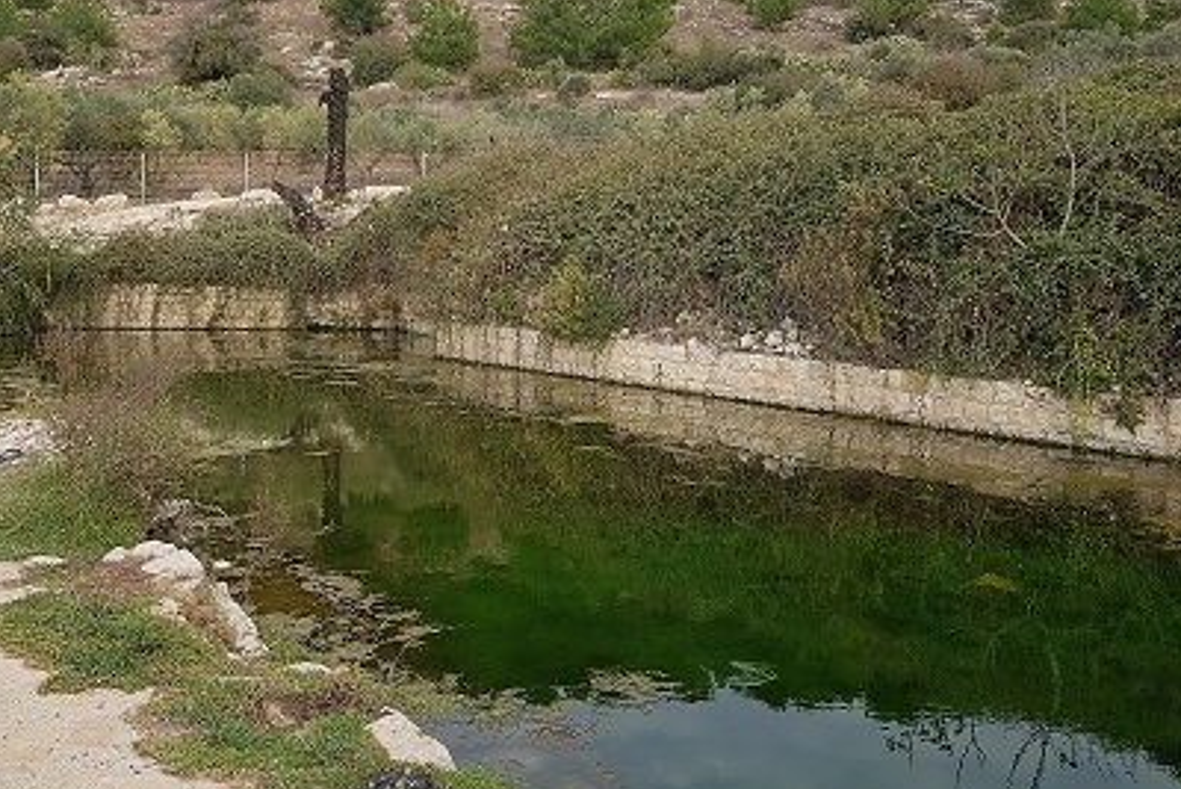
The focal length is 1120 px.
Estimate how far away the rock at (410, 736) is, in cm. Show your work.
Edge pixels: (380, 714), (453, 770)
Real span ≈ 29.8 cm
Apparent span = √((453 − 380)² + (770 − 714)²) = 92 px
Depth = focal length × real span / apparent span = 1120 × 29.8 / 92 = 362.8 cm
